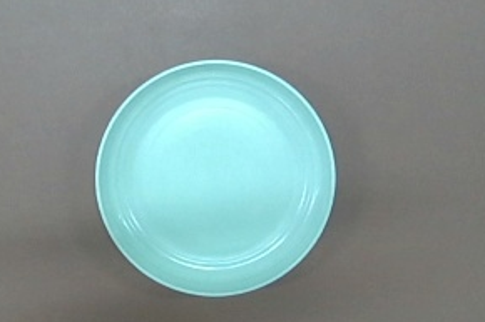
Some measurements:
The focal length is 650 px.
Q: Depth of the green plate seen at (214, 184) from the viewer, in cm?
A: About 55.4 cm
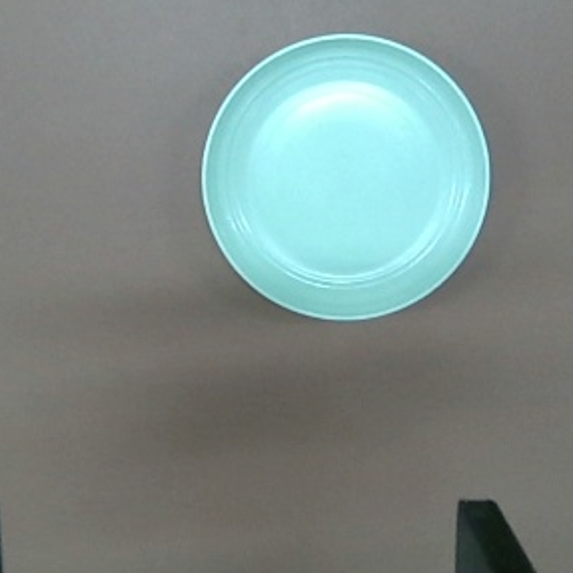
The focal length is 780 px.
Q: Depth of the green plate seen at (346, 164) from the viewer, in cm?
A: About 55.0 cm
